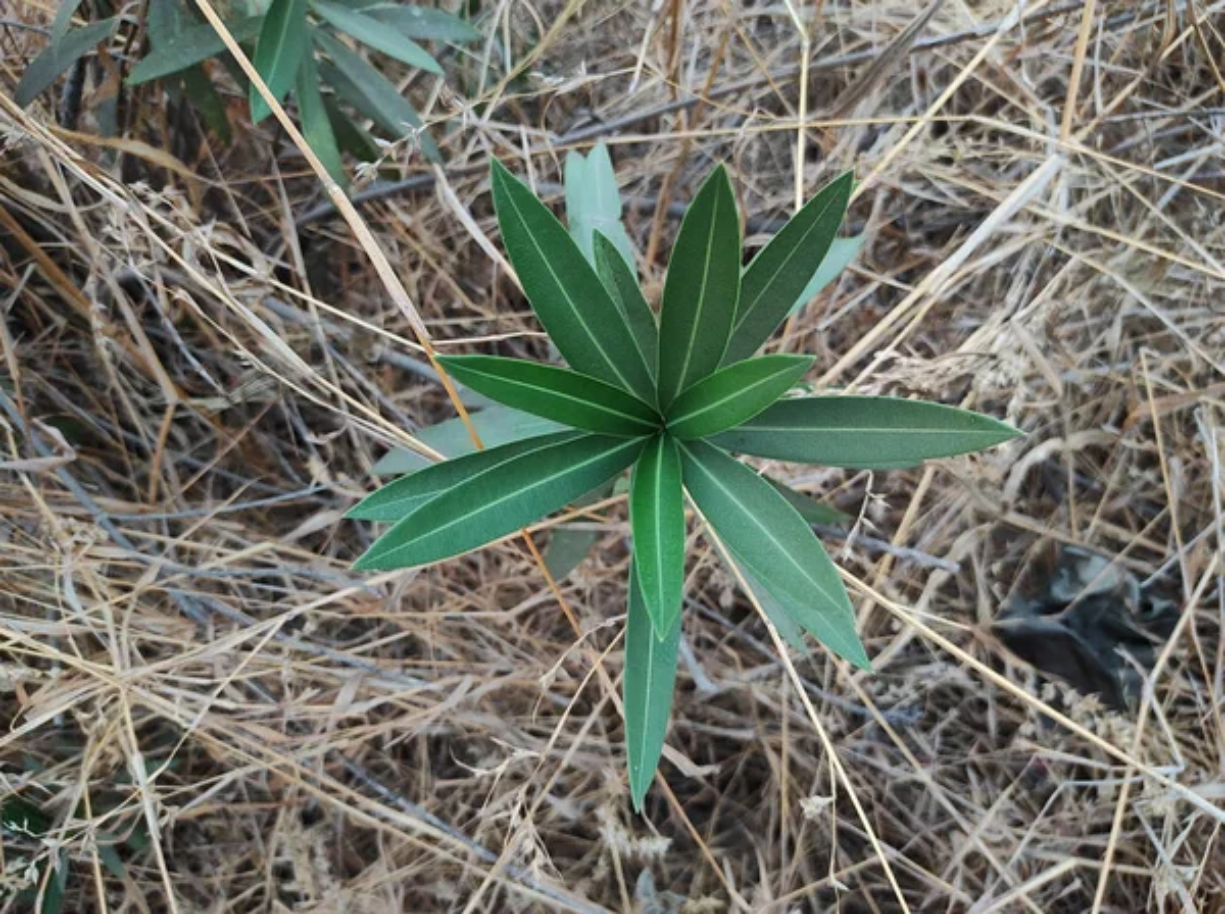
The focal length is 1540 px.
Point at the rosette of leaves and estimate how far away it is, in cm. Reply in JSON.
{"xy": [668, 431], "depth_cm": 60.5}
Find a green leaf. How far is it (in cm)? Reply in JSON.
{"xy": [862, 433], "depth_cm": 58.6}
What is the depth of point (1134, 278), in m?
0.872
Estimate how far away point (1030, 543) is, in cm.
87.1
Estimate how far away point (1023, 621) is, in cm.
83.4
